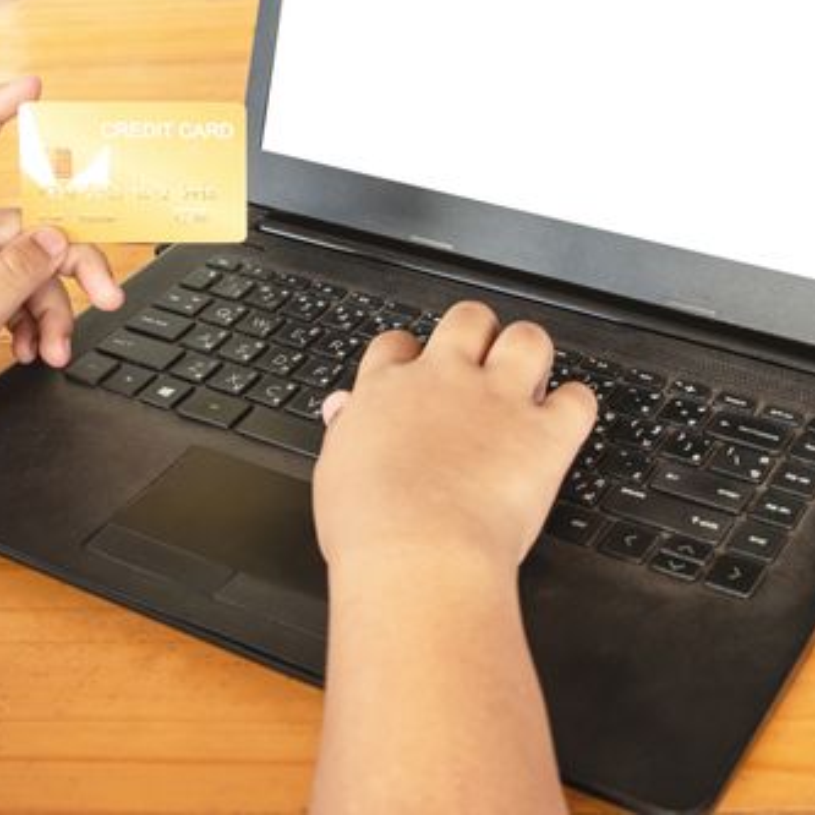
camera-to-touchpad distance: 76 cm
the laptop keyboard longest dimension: 25 cm
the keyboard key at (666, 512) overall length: 4 cm
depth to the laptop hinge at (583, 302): 87 cm
